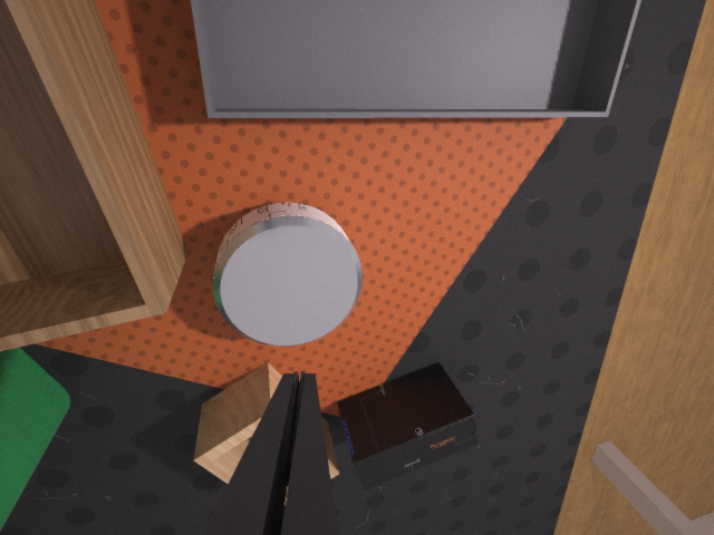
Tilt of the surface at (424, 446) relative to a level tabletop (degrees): 0°
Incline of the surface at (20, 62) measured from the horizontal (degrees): 0°
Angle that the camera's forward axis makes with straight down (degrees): 29°
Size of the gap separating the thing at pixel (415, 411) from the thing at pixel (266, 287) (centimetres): 8.8 centimeters
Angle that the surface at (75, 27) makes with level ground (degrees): 90°
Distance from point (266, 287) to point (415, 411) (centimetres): 15.2 centimeters
